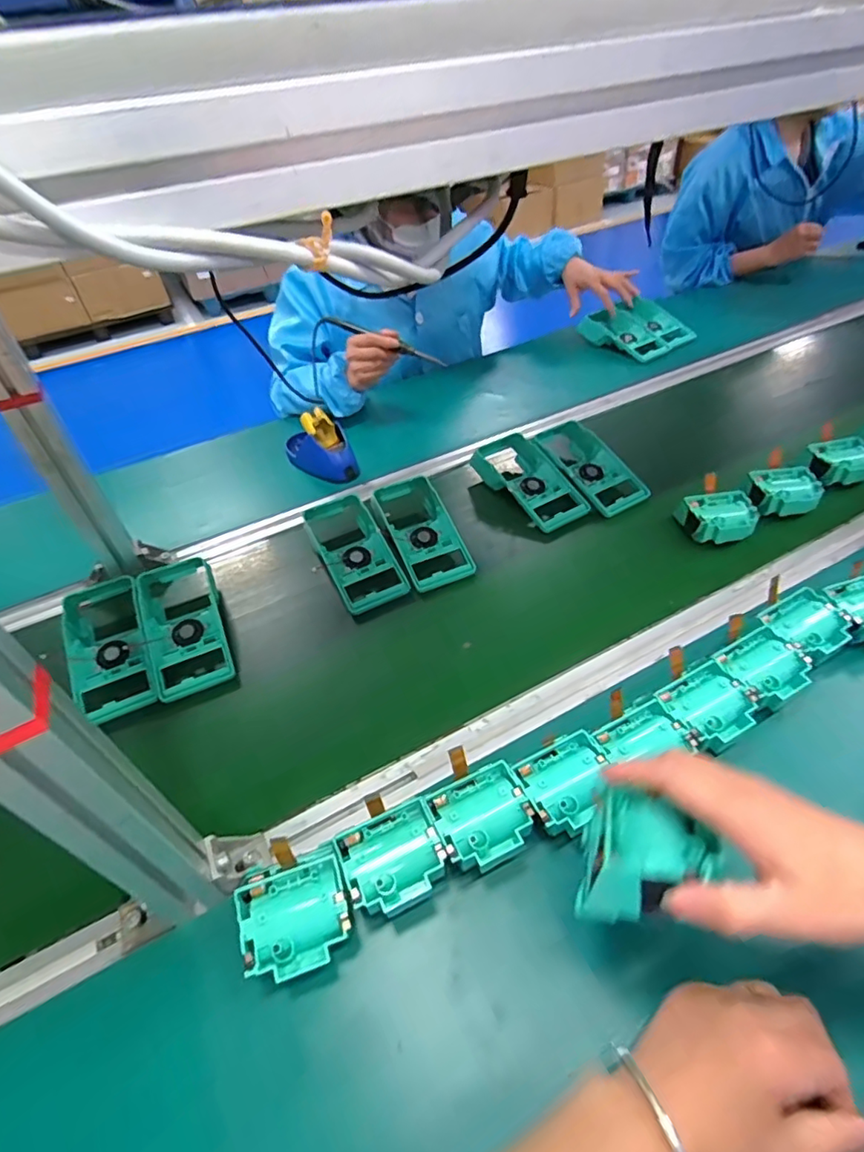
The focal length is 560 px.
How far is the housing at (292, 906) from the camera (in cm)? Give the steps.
Opposite edges: (239, 944), (348, 900)
Physical size ≈ 8.5 cm
Apparent size = √((348 − 239)² + (944 − 900)²) = 118 px
Depth = focal length × physical size / apparent size = 560 × 8.5 / 118 = 40.3 cm
